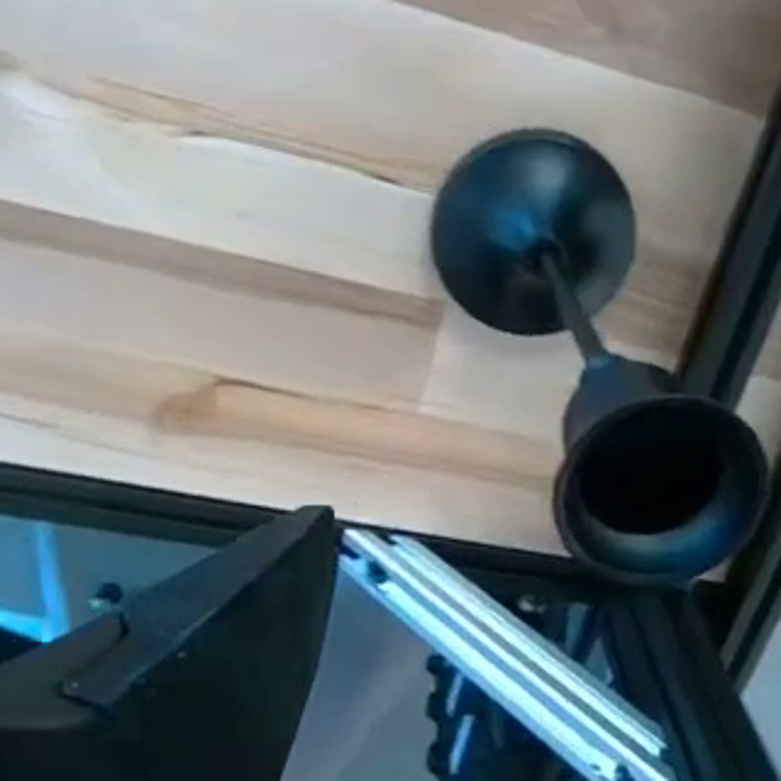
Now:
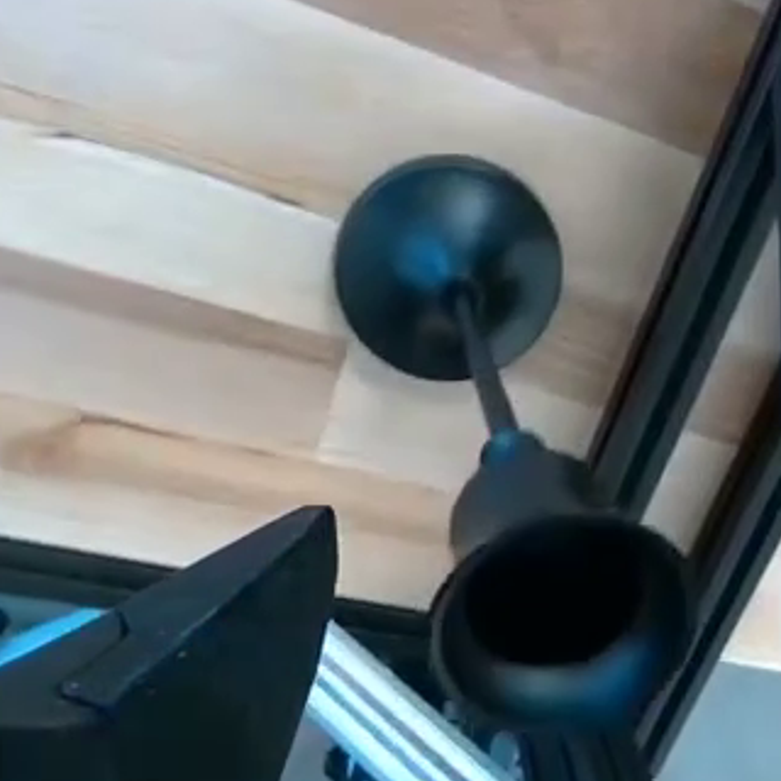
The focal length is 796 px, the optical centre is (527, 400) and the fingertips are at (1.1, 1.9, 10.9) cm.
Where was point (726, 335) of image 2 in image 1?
out of view
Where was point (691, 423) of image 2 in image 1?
[760, 366]
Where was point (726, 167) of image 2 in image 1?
out of view
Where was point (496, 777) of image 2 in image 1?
[594, 687]
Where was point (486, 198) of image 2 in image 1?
[564, 166]
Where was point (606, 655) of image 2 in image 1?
[693, 521]
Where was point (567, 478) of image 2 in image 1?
[654, 382]
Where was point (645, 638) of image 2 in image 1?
[727, 504]
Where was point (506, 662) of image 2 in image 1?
[613, 531]
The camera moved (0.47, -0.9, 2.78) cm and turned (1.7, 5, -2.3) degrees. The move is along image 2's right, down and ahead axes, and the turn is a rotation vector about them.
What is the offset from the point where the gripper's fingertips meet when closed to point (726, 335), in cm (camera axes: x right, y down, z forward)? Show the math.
Same point in image 1: out of view, so can't triangulate
Depth by eye ≈ 28.1 cm
Right of the camera = (x - centre x) · depth / focal length = (726 - 527) · 28.1 / 796 = 7.0 cm
Down from the camera = (y - centre y) · depth / focal length = (335 - 400) · 28.1 / 796 = -2.3 cm
From the fingertips = (right, down, depth) - fingertips = (7.0, -2.3, 28.1) - (1.1, 1.9, 10.9) = (5.9, -4.2, 17.2) cm
Between the fingers? no
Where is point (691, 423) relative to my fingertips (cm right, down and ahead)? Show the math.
Same point in image 1: (760, 366)
Lens distortion: small
Corrected for the turn = (760, 366) rotated by (-1.7, -5, 2.3) degrees = (687, 398)
Parallax in y = 398 - 423 = -25 px
Pixels from centre = 398 - 400 = -2 px
Depth = (focal length · move down - pixels from centre · move ahead) / parallax = (796 · (-0.9) - (-2) · 2.78) / (-25) = (-716.4 - (-5.56)) / (-25) = -710.84 / (-25) = 28.4 cm
Right of the camera = (x - centre x) · depth / focal length = (691 - 527) · 28.4 / 796 = 5.9 cm
Down from the camera = (y - centre y) · depth / focal length = (423 - 400) · 28.4 / 796 = 0.8 cm
From the fingertips = (right, down, depth) - fingertips = (5.9, 0.8, 28.4) - (1.1, 1.9, 10.9) = (4.8, -1.1, 17.5) cm
Between the fingers? no
